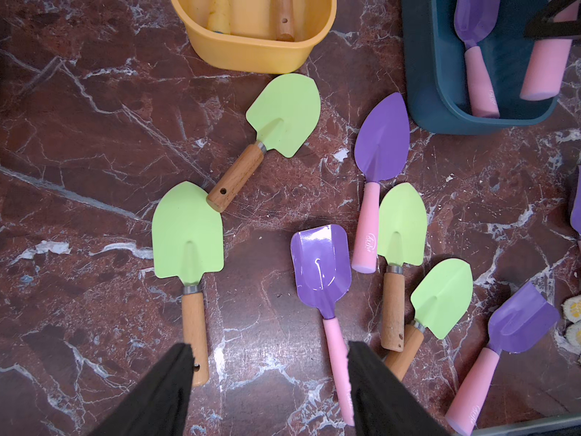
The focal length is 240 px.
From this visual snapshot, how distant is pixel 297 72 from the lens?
309mm

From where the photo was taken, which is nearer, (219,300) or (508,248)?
(219,300)

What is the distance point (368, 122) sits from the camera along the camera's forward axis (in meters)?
0.32

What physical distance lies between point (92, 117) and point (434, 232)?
435 mm

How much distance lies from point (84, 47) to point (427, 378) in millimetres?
550

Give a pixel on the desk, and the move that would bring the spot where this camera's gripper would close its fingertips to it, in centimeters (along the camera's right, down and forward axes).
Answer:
(72, 150), offset (-22.4, -11.7, 14.4)

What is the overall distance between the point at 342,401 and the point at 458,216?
26.9 centimetres

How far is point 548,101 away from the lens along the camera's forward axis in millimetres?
318

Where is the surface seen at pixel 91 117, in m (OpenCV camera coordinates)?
(-0.217, -0.103, 0.246)

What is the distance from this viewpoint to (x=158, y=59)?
0.875 ft

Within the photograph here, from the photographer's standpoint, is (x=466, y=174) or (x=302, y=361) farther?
(x=466, y=174)

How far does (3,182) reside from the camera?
221mm

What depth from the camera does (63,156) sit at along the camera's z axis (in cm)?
23.7

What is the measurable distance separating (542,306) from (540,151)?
210 mm

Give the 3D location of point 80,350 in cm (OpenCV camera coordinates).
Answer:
(-21.6, 12.7, 23.2)

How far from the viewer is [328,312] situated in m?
0.29

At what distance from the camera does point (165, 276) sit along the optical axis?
247mm
